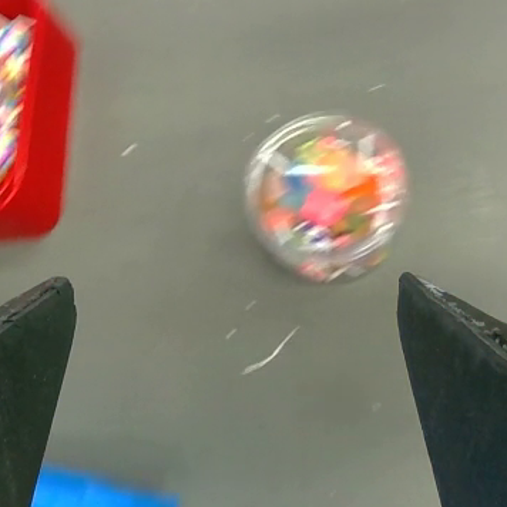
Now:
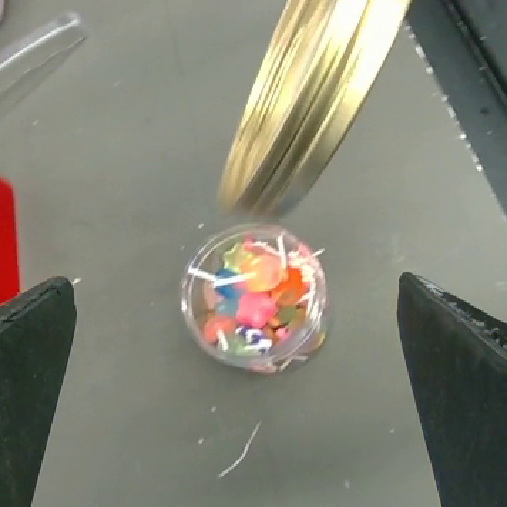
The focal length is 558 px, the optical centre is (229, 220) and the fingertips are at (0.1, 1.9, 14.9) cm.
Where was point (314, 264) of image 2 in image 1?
[396, 175]
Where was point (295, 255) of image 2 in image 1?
[378, 162]
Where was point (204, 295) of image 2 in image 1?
[269, 184]
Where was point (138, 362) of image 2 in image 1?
[182, 242]
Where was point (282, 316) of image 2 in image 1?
[351, 222]
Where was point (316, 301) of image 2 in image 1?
[387, 216]
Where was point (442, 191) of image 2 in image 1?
out of view
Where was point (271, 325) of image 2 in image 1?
[335, 229]
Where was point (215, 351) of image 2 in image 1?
[270, 243]
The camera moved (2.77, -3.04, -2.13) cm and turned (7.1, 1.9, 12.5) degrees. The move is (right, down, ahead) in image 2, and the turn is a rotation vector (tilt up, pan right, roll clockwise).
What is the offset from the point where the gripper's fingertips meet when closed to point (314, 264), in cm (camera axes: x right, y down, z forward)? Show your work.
In image 1: (396, 175)
Lens distortion: small
With the camera's turn undone = (396, 175) rotated by (-7.1, -1.9, -12.5) degrees = (369, 211)
Parallax in x = 369 - 314 = 55 px
Pixels from centre = 369 - 229 = 140 px
Depth = (focal length * move right - pixels from centre * move ahead) / parallax = (558 * 2.77 - 140 * (-2.13)) / 55 = (1545.66 - (-298.2)) / 55 = 1843.86 / 55 = 33.5 cm
Right of the camera = (x - centre x) * depth / focal length = (314 - 229) * 33.5 / 558 = 5.1 cm
Down from the camera = (y - centre y) * depth / focal length = (264 - 220) * 33.5 / 558 = 2.6 cm
From the fingertips = (right, down, depth) - fingertips = (5.1, 2.6, 33.5) - (0.1, 1.9, 14.9) = (5.0, 0.7, 18.6) cm
Between the fingers? no
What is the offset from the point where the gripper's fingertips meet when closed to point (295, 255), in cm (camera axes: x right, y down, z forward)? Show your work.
In image 1: (378, 162)
Lens distortion: small
With the camera's turn undone = (378, 162) rotated by (-7.1, -1.9, -12.5) degrees = (349, 203)
Parallax in x = 349 - 295 = 54 px
Pixels from centre = 349 - 229 = 120 px
Depth = (focal length * move right - pixels from centre * move ahead) / parallax = (558 * 2.77 - 120 * (-2.13)) / 54 = (1545.66 - (-255.6)) / 54 = 1801.26 / 54 = 33.4 cm
Right of the camera = (x - centre x) * depth / focal length = (295 - 229) * 33.4 / 558 = 4.0 cm
Down from the camera = (y - centre y) * depth / focal length = (255 - 220) * 33.4 / 558 = 2.1 cm
From the fingertips = (right, down, depth) - fingertips = (4.0, 2.1, 33.4) - (0.1, 1.9, 14.9) = (3.9, 0.2, 18.5) cm
Between the fingers? no
